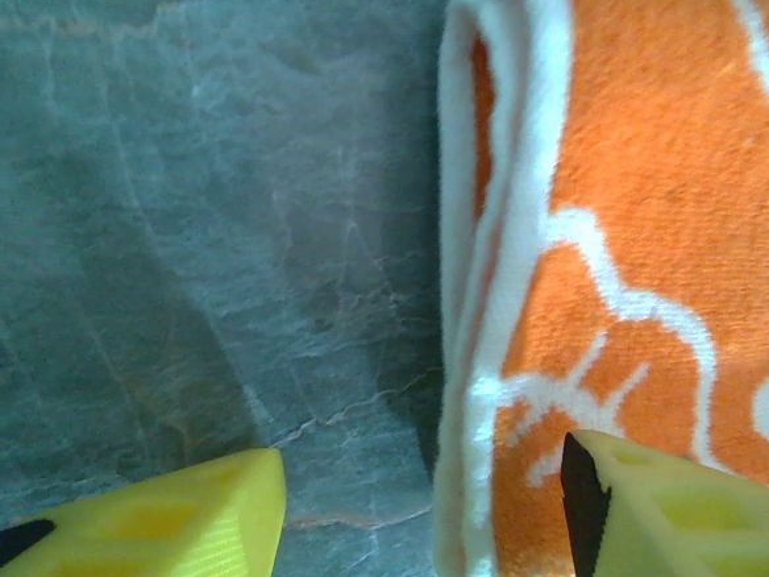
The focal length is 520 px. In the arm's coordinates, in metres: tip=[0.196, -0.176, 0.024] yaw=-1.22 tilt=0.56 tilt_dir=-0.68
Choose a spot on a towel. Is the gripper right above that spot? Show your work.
Towel: pixel (641, 112)
Where the gripper would land: (387, 425)
Error right in the image: about 0.041 m
Error up in the image: about 0.060 m
Image right, in the arm's axes = (cos(yaw), sin(yaw)) = (cos(-1.22), sin(-1.22)) = (0.344, -0.939)
Image up, in the arm's axes = (-sin(yaw), cos(yaw)) = (0.939, 0.344)
Move = error right * image right + error up * image up = 0.041 * (0.344, -0.939) + 0.060 * (0.939, 0.344) = (0.070, -0.018) m
New position = tip + move = (0.196, -0.176) + (0.070, -0.018) = (0.266, -0.194) m
Distance to move = sqrt(0.070^2 + (-0.018)^2) = 0.072 m
Lined up (within 0.02 m)? 0.072 >= 0.02, so no
